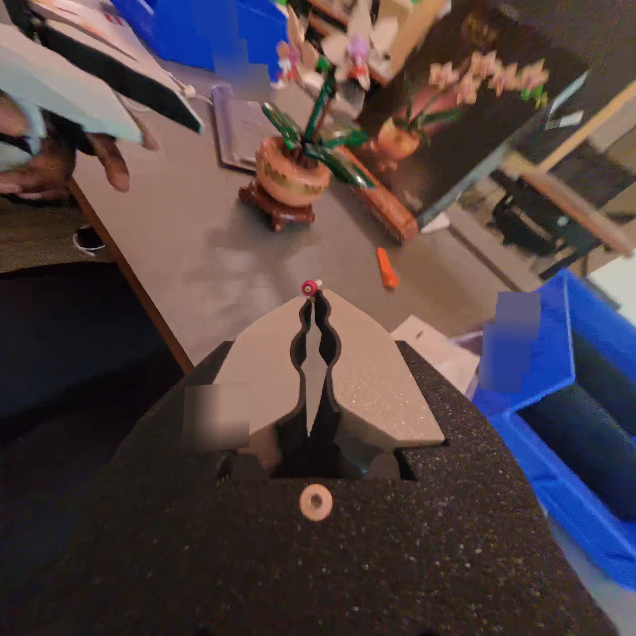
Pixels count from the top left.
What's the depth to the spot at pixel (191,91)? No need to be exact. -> Estimated at 39 cm.
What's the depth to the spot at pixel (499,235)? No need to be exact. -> Estimated at 295 cm.
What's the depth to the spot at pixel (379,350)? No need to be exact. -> Estimated at 9 cm.
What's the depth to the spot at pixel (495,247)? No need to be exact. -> Estimated at 63 cm.
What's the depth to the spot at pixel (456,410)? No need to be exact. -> Estimated at 7 cm.
